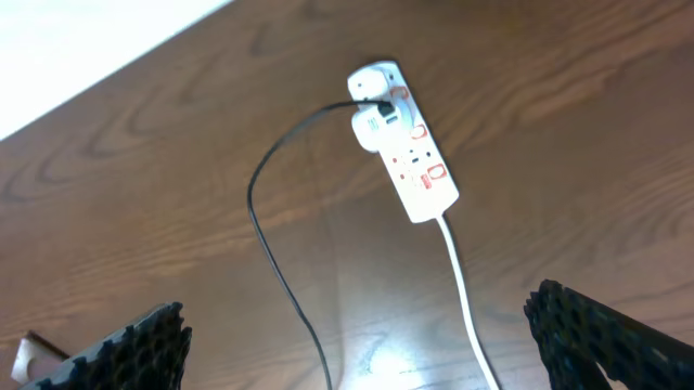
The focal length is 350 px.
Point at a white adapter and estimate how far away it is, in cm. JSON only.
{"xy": [394, 134], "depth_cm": 40.3}
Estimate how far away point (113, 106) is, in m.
0.57
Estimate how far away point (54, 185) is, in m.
0.59
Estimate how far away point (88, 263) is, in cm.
56.8
